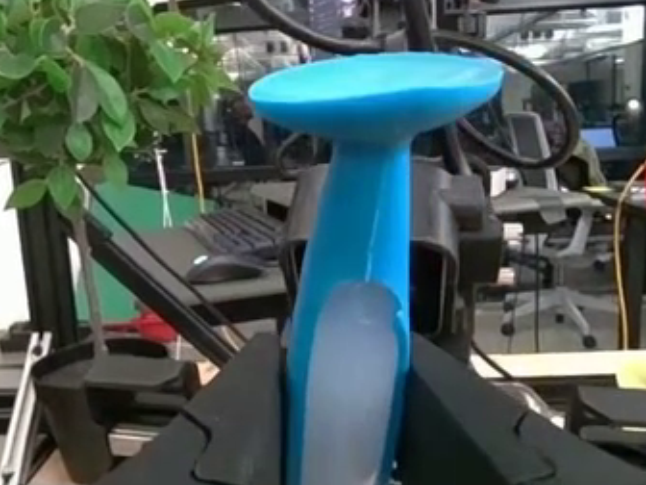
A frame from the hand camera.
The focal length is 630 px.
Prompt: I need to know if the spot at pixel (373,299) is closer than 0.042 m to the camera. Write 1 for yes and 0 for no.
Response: 0

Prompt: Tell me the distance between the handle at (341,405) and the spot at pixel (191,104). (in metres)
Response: 0.425 m

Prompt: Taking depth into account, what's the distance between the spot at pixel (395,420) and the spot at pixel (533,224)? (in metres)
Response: 1.043 m

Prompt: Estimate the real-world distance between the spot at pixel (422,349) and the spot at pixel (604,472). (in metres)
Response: 0.037 m

